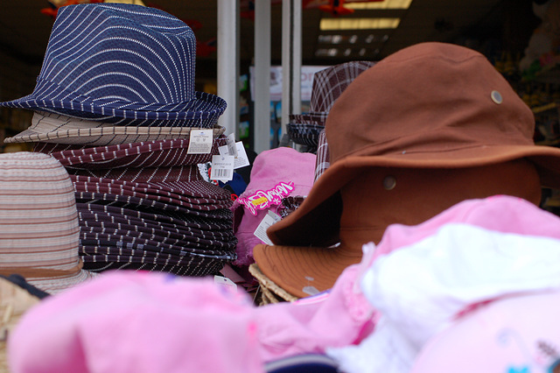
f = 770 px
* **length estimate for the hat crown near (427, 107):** 17.6 cm
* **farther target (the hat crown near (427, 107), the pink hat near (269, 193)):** the pink hat
